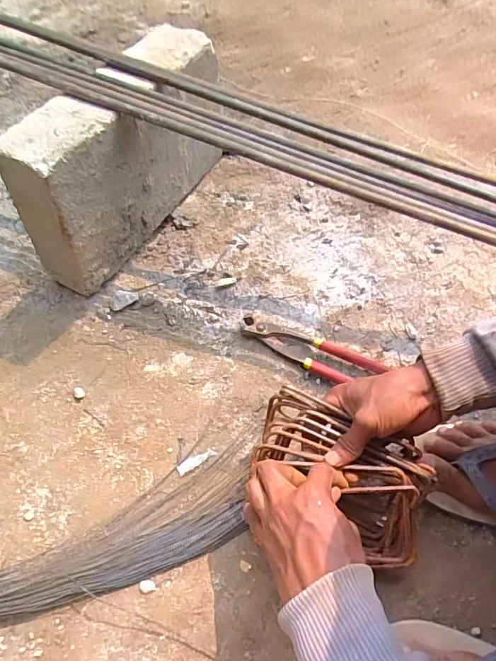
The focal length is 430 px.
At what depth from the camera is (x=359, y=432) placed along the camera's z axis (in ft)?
1.29

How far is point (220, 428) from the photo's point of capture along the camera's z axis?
1.674ft

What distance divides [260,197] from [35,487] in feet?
1.76

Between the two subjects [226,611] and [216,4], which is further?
[216,4]

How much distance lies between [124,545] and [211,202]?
0.53 metres

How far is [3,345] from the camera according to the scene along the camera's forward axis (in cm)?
56.3

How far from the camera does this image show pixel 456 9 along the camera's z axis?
3.400ft

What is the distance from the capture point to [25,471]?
1.559 feet

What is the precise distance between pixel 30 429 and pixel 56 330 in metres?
0.14

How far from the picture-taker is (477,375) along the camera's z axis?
0.38 m

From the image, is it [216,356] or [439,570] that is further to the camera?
[216,356]

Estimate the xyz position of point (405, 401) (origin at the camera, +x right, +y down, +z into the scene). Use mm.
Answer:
(140, 63, 381)

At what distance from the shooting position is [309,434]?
42.4 centimetres

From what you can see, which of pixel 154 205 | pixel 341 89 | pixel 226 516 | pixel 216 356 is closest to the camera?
pixel 226 516

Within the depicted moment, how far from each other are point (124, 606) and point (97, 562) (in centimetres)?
4.9

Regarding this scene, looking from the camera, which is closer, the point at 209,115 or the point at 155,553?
the point at 155,553

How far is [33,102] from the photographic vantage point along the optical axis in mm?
879

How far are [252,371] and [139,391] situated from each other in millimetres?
144

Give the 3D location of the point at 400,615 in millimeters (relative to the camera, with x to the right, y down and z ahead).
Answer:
(148, 276, 404)

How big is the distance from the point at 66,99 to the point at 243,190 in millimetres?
314

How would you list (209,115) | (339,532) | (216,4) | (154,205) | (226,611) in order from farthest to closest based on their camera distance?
(216,4) > (154,205) > (209,115) > (226,611) > (339,532)

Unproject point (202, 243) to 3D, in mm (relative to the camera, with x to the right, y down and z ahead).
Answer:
(-71, -133, 676)

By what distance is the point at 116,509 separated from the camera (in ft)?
1.49
